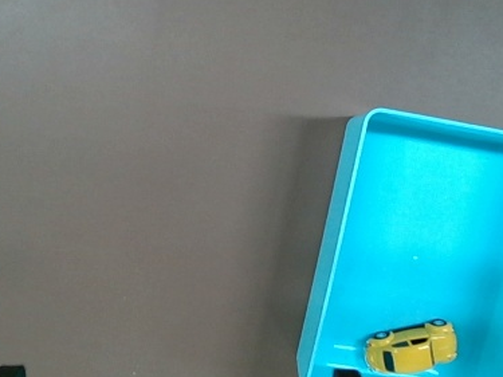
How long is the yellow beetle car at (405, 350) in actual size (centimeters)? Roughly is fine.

I'd say 11 centimeters.

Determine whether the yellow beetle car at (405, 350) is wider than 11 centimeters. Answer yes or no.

No

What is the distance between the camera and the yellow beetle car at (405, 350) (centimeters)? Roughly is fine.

That's 59 centimeters.

